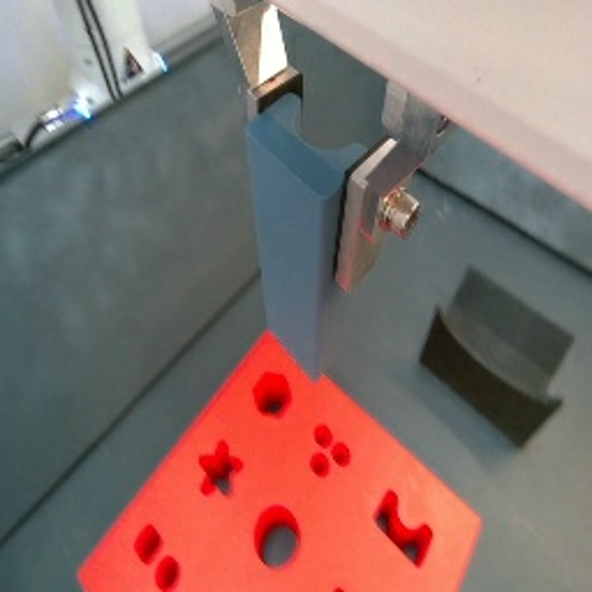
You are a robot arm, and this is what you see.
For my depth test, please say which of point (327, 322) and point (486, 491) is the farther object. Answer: point (486, 491)
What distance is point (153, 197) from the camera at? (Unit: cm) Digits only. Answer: 41.1
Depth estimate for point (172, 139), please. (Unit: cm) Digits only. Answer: 42.2
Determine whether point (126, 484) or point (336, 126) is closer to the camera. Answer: point (126, 484)
